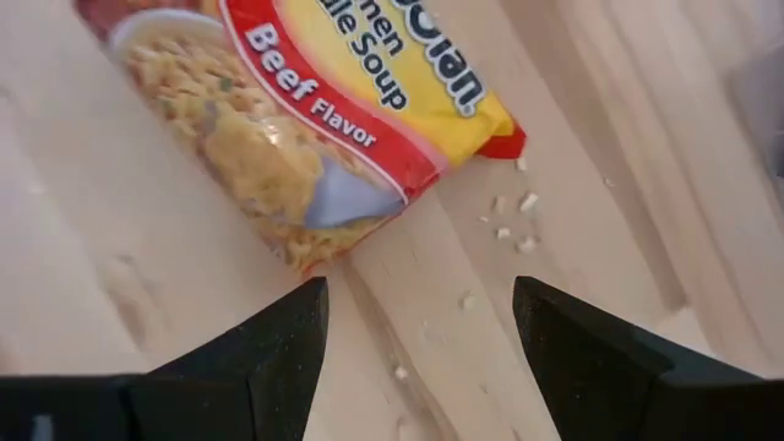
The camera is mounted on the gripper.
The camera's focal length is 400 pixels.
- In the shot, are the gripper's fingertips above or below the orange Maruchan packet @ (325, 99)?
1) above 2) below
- 2
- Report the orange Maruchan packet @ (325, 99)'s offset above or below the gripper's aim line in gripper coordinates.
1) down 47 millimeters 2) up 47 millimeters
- 2
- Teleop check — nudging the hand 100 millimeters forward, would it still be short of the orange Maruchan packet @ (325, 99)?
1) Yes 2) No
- 2
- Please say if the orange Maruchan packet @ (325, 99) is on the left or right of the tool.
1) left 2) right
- 1
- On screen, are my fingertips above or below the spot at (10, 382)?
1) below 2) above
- 2
